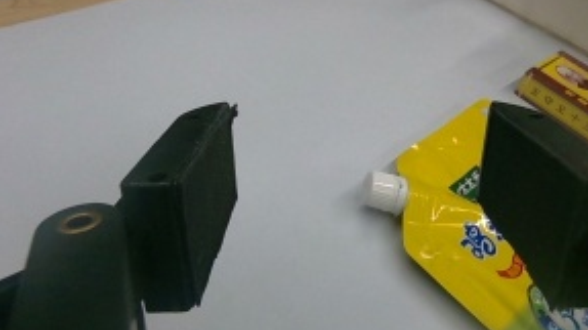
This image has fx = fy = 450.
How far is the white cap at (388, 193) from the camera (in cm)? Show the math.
Physical size ≈ 2.1 cm
Edges: (367, 193), (406, 193)
Apparent size = 406 - 367 = 39 px
Depth = focal length * physical size / apparent size = 450 * 2.1 / 39 = 24.2 cm
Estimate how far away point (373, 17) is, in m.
0.410
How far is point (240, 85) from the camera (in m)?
0.313
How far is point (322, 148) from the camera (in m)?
0.285
